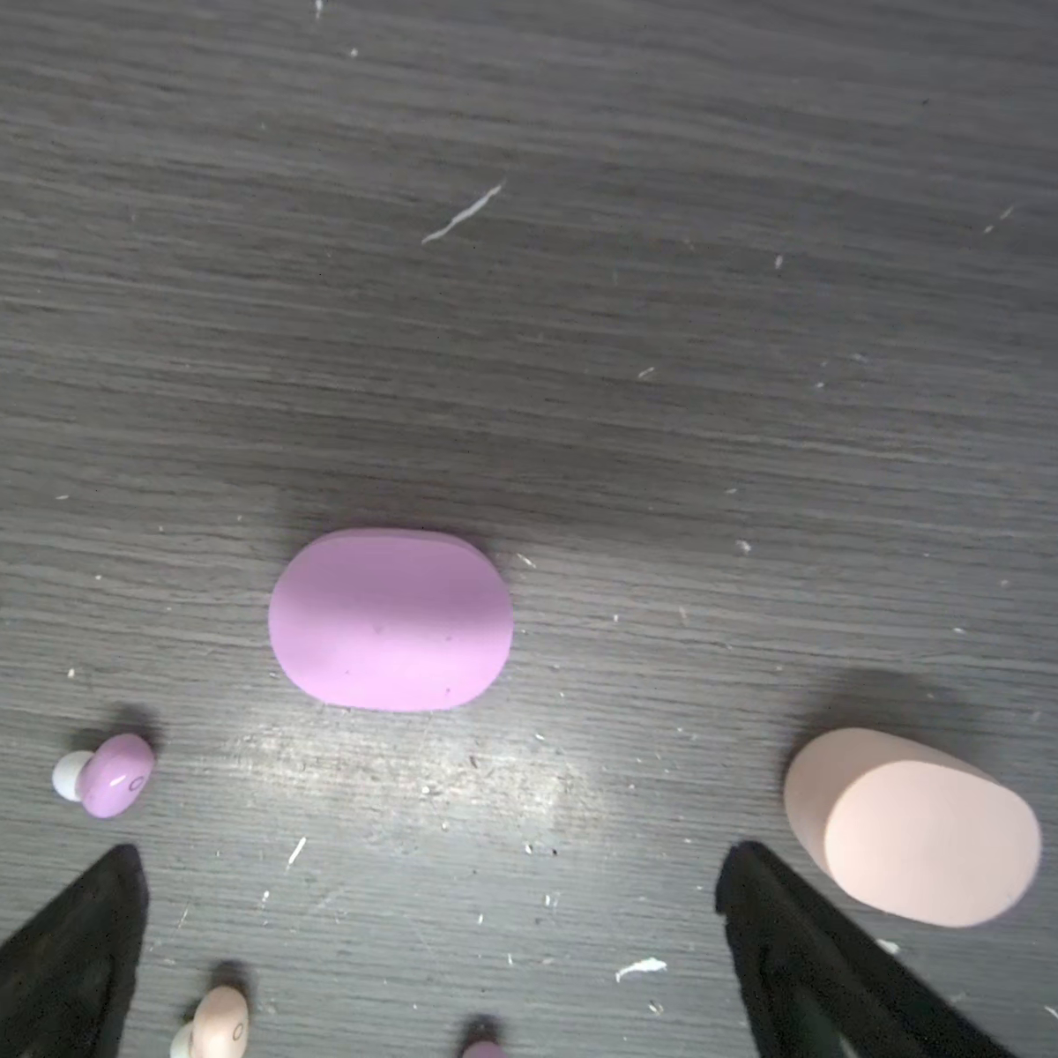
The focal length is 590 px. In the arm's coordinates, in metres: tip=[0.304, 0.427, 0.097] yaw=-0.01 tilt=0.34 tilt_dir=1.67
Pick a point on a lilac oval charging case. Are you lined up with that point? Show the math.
Lilac oval charging case: at (392, 607)
Where the gripper would land: (445, 685)
Error right in the image ≈ -0.012 m
Error up in the image ≈ 0.029 m
Image right, in the arm's axes = (cos(yaw), sin(yaw)) = (cos(-0.01), sin(-0.01)) = (1.000, -0.010)
Image up, in the arm's axes = (-sin(yaw), cos(yaw)) = (0.010, 1.000)
Move = error right * image right + error up * image up = -0.012 * (1.000, -0.010) + 0.029 * (0.010, 1.000) = (-0.012, 0.029) m
Target = tip + move = (0.304, 0.427) + (-0.012, 0.029) = (0.292, 0.456) m
Distance to move = sqrt((-0.012)^2 + 0.029^2) = 0.031 m
Lined up (within 0.02 m)? 0.031 >= 0.02, so no
